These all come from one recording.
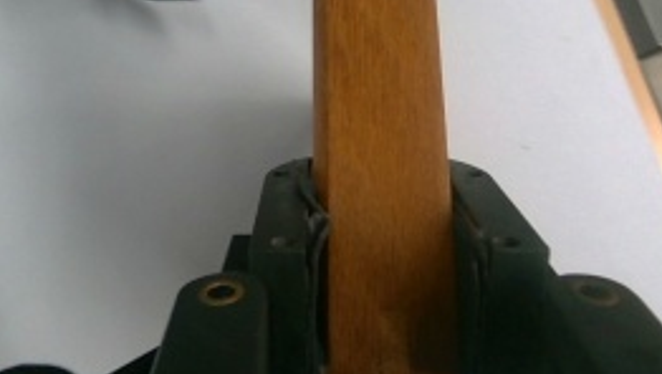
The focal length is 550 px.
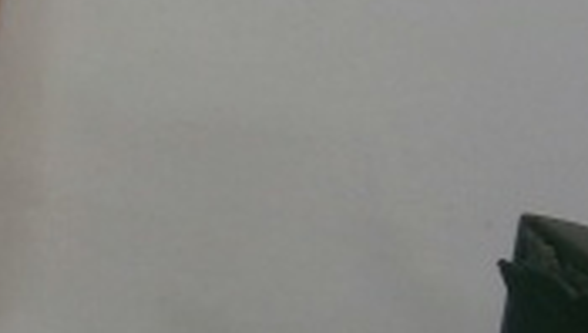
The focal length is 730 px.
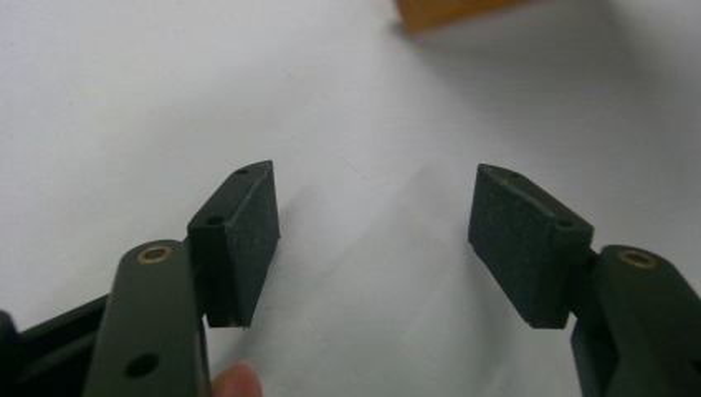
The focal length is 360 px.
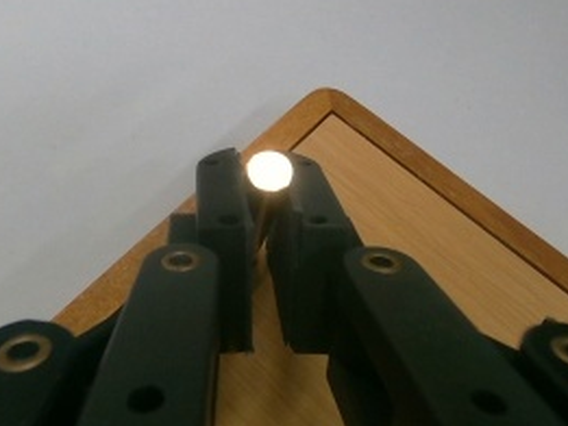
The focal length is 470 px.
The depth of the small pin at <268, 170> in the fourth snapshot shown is 99 mm.
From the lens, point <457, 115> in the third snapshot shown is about 139 mm away.
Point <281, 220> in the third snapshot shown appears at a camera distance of 113 mm.
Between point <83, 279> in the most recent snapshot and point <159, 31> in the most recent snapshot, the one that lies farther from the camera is point <159, 31> in the most recent snapshot.
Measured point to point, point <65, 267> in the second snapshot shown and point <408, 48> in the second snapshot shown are 109 mm apart.
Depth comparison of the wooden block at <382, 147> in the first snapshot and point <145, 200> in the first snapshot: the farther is point <145, 200> in the first snapshot.
